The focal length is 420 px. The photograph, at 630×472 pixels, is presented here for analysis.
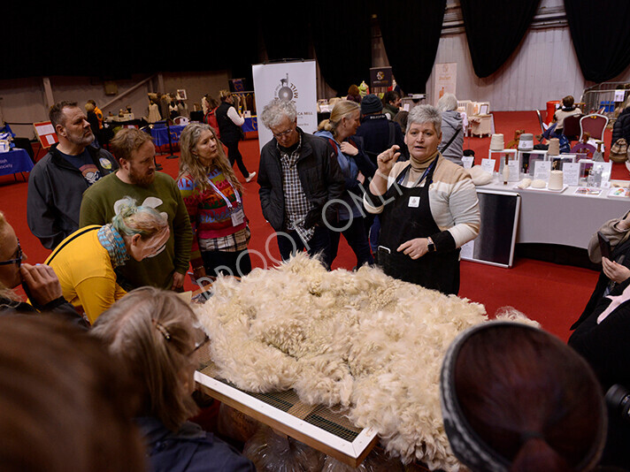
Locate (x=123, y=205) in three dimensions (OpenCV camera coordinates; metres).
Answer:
(-0.92, -0.15, 2.01)

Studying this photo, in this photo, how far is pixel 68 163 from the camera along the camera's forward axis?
2.62 meters

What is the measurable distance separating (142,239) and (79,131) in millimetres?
1246

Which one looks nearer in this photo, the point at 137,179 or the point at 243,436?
the point at 243,436

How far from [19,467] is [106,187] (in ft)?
7.06

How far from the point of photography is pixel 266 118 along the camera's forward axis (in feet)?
9.15

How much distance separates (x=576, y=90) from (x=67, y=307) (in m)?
17.0

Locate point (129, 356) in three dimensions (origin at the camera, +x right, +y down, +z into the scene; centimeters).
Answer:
(-36, 24, 82)

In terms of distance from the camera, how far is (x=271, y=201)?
307 cm

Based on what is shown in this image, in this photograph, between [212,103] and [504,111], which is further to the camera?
[504,111]

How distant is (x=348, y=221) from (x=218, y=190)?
1.16 m

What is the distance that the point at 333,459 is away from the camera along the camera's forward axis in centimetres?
153

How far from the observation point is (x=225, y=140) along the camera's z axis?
803cm

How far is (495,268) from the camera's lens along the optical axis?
4305 millimetres

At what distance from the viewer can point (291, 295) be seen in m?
1.67

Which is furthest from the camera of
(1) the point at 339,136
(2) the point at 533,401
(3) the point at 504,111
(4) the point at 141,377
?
(3) the point at 504,111

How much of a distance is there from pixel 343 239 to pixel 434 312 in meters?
3.82

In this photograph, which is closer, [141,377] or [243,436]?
[141,377]

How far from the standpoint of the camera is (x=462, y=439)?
521mm

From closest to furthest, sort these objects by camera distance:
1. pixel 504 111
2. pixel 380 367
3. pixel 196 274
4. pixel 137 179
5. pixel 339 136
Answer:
pixel 380 367 → pixel 137 179 → pixel 196 274 → pixel 339 136 → pixel 504 111

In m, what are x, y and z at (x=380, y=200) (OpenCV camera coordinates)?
(0.39, -0.21, 2.52)

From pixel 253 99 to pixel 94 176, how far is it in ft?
44.1

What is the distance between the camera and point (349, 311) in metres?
1.64
